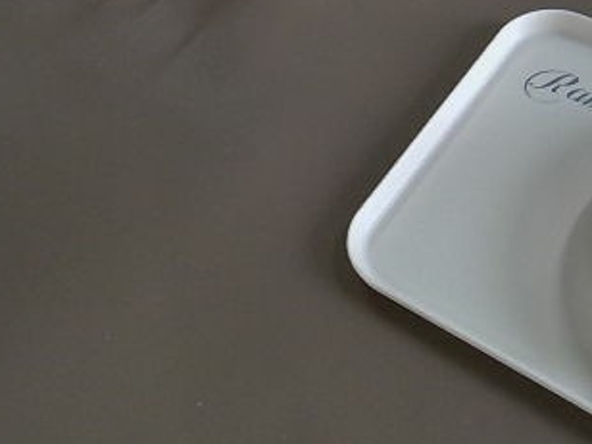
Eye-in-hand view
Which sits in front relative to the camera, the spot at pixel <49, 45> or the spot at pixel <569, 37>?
The spot at pixel <569, 37>
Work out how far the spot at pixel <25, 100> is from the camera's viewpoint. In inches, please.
Approximately 24.2 in
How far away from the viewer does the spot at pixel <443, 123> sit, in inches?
Approximately 20.6 in
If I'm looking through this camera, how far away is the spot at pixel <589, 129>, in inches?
Approximately 20.1 in
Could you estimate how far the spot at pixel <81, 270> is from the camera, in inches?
Approximately 20.8 in
